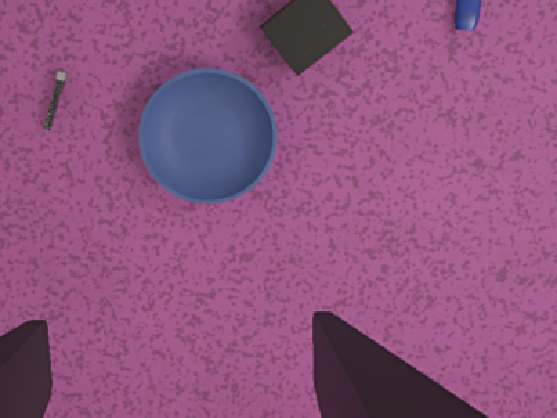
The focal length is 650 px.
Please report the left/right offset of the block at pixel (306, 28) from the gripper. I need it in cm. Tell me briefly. I'd say 6.5 centimetres right.
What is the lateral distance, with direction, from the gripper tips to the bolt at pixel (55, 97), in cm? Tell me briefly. 10.0 centimetres left, approximately.
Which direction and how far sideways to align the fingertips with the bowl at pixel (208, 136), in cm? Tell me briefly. From here, 0.3 centimetres right.
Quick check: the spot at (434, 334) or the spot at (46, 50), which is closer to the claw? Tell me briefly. The spot at (46, 50) is the nearer one.
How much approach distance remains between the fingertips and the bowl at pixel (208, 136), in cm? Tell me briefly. Around 30.7 centimetres forward.
